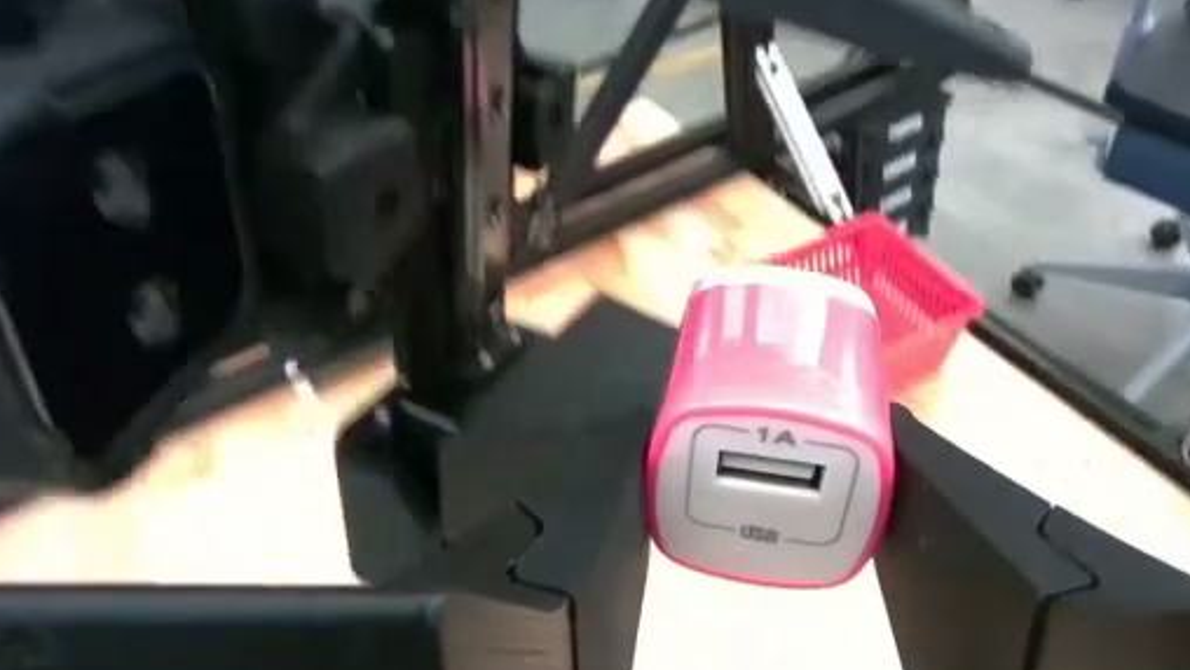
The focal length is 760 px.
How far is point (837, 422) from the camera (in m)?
0.09
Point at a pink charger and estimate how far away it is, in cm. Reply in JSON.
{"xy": [771, 448], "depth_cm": 9.1}
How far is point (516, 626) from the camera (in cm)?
4.7
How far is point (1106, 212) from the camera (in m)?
1.80
